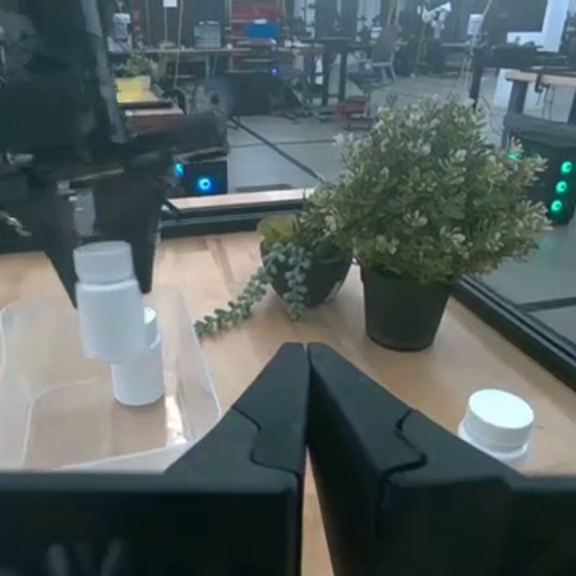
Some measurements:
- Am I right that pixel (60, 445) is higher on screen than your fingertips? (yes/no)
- No.
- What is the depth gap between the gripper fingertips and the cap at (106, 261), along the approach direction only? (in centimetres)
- About 19.9 centimetres.
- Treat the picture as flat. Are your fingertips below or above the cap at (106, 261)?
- In the picture, the fingertips are below the cap at (106, 261).
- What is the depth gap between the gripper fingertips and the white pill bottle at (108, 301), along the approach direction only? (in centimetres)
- About 19.6 centimetres.
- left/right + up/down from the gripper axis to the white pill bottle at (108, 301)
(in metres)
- To line the gripper up with the white pill bottle at (108, 301) in its own frame, it should move 0.099 metres left and 0.063 metres down.
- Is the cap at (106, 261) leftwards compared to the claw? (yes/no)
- yes
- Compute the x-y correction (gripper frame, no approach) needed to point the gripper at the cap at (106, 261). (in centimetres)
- The sideways and vertical offset from the gripper's axis to the cap at (106, 261) is 9.8 centimetres left and 3.8 centimetres down.
